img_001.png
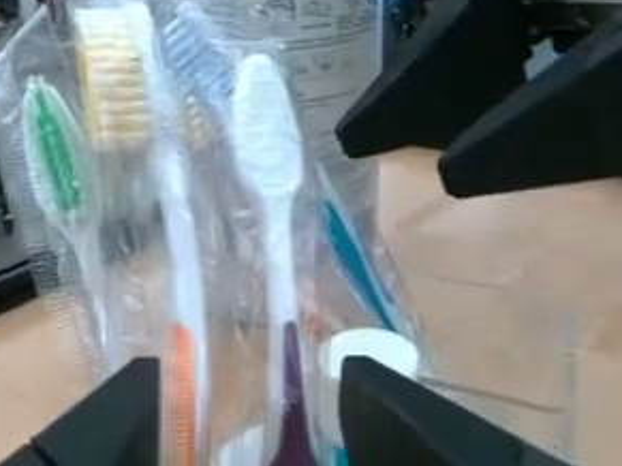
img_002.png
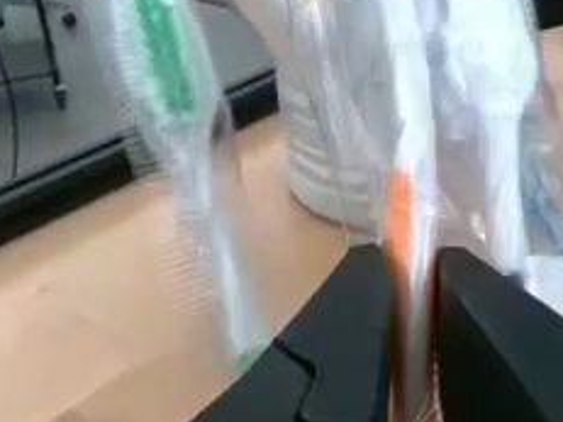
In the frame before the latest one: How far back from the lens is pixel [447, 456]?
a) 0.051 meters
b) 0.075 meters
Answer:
b
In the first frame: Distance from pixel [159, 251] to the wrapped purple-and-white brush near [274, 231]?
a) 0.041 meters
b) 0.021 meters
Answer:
b
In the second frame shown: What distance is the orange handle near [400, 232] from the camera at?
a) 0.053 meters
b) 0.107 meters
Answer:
b
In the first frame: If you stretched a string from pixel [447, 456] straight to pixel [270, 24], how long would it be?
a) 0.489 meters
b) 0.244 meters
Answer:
b
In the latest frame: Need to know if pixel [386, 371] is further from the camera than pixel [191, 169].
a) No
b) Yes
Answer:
a
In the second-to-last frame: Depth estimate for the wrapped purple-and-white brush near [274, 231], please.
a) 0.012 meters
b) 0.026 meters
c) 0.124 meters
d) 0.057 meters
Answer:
c
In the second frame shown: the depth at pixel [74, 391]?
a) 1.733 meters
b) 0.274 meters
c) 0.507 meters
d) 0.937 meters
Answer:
b
